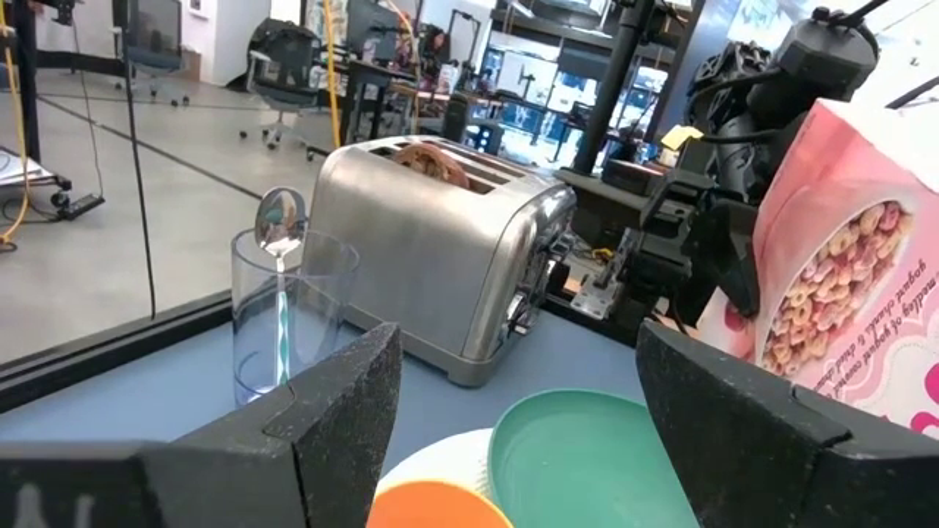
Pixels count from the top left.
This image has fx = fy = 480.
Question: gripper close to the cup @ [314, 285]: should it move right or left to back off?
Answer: Right

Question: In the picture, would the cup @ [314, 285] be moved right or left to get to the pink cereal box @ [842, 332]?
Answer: Right

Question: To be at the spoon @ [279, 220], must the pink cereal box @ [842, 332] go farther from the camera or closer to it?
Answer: Farther

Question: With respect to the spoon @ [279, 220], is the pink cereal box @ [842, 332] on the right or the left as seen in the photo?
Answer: Right

